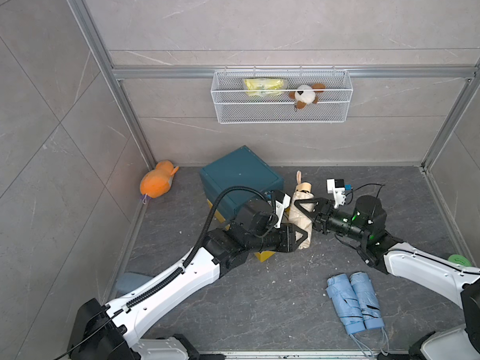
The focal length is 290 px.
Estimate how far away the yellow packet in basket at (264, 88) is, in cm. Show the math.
Edge pixels: (243, 88), (285, 88)
Real span ≈ 12.7 cm
Span in the image = 285 - 243 = 42 px
Distance from the camera = focal length × real span / span in the image = 290 × 12.7 / 42 = 87.7 cm
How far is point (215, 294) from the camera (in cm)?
88.7
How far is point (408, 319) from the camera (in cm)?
83.6
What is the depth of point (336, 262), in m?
0.952
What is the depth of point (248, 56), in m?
0.914
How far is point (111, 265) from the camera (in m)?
1.002
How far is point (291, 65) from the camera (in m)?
0.924
